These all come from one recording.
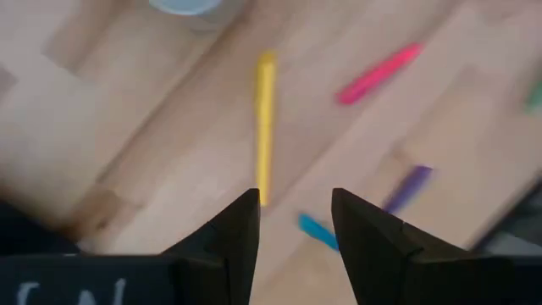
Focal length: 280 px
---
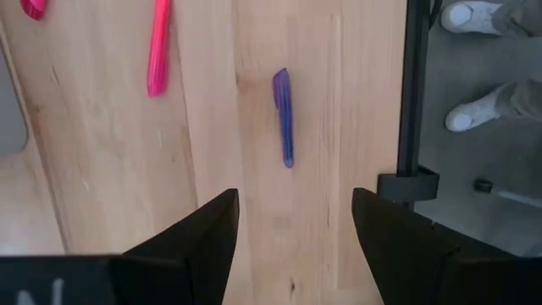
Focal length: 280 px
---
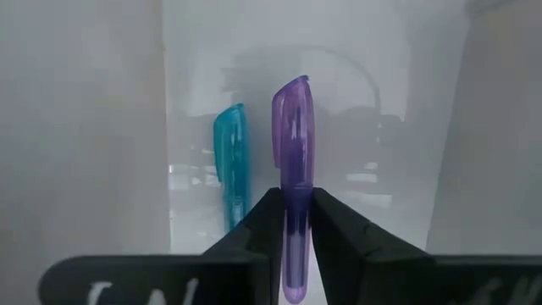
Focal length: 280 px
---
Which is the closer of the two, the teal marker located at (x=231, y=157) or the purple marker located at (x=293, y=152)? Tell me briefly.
I'd say the purple marker.
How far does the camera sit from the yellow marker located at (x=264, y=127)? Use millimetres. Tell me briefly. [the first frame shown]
Maybe 242 mm.
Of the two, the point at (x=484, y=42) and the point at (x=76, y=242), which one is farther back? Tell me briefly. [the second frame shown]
The point at (x=484, y=42).
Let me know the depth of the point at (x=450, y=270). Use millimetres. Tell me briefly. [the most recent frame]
I'd say 35 mm.
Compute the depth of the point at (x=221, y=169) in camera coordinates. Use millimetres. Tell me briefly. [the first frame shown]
250 mm, roughly.
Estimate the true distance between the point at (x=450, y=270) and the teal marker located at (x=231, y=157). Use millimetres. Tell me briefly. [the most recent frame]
Just about 91 mm.
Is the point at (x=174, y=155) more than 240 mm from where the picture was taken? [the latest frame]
No
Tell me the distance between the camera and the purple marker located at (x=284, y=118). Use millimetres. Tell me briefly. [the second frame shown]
About 247 mm from the camera.
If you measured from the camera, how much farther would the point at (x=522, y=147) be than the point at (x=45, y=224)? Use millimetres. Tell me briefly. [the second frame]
Close to 832 mm.
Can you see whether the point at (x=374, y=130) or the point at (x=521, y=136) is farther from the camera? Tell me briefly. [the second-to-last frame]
The point at (x=521, y=136) is more distant.
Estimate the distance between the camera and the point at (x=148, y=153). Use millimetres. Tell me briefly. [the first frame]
The point at (x=148, y=153) sits about 239 mm away.
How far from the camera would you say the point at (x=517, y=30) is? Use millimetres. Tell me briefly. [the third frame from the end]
The depth is 257 mm.
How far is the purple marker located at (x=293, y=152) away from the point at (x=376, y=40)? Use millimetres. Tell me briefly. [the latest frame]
Looks like 62 mm.
